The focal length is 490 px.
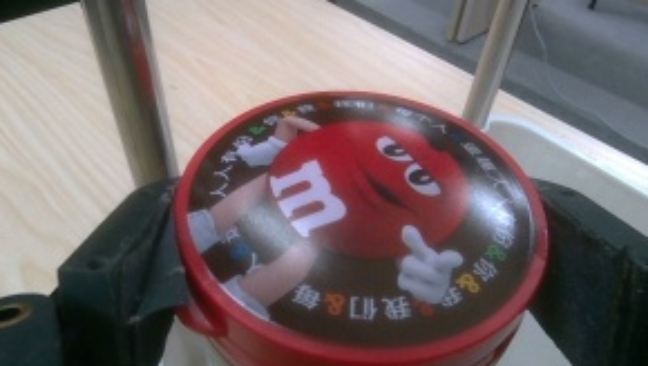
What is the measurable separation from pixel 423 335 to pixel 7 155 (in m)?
0.34

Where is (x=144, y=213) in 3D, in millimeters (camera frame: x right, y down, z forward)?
(-29, 5, 78)

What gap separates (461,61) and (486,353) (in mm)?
1776

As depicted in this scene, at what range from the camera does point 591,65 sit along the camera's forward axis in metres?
1.74

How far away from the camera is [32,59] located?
0.39m

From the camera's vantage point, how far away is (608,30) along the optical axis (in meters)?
1.94

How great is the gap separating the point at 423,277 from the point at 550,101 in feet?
5.54

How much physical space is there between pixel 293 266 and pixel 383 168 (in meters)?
0.03

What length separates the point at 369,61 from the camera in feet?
1.40

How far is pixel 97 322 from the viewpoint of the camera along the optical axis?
0.06 m

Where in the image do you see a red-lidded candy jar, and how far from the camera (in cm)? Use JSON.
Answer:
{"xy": [358, 208], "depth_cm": 7.9}

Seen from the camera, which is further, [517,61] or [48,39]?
[517,61]

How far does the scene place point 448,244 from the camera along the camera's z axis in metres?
0.08

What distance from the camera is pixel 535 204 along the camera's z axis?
8.4 centimetres

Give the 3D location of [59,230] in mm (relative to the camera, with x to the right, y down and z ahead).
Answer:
(-153, 28, 275)

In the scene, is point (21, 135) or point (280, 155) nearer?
point (280, 155)

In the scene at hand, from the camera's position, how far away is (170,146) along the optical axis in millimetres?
119

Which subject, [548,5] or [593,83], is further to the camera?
[548,5]
